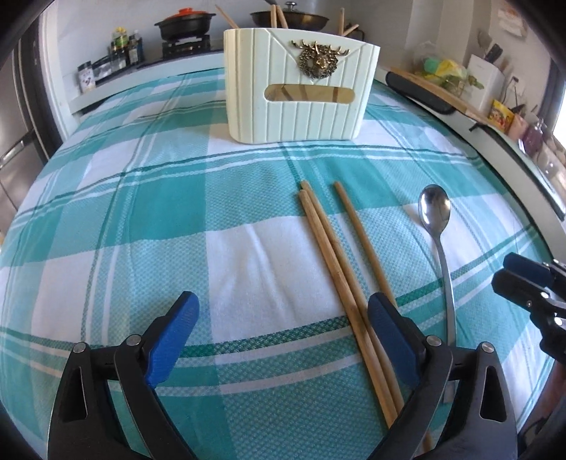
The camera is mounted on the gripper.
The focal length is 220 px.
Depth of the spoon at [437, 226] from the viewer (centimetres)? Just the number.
15.7
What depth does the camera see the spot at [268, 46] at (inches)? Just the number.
5.3
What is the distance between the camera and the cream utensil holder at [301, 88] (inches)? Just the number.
7.0
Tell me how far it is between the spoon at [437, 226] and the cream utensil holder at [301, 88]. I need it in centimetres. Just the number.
18.0
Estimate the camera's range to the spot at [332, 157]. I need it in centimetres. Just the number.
20.9
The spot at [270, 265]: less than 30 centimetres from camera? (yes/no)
Yes
